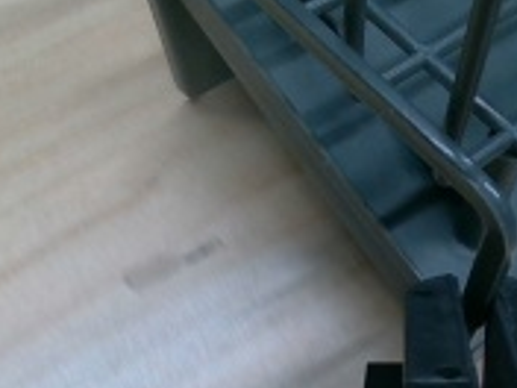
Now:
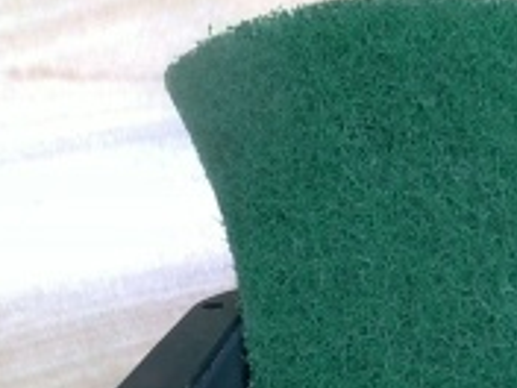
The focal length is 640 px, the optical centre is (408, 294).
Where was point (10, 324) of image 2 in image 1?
out of view
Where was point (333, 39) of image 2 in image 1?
out of view
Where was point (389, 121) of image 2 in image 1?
out of view
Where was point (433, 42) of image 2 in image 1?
out of view
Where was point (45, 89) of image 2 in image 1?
out of view
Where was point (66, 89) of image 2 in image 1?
out of view
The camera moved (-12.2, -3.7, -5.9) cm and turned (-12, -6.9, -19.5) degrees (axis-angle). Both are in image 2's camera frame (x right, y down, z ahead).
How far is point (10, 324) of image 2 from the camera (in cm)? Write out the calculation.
Same point in image 1: out of view, so can't triangulate
Depth by eye ~ 16.5 cm
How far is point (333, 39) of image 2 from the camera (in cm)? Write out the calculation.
Same point in image 1: out of view, so can't triangulate
Depth by eye ~ 7.1 cm
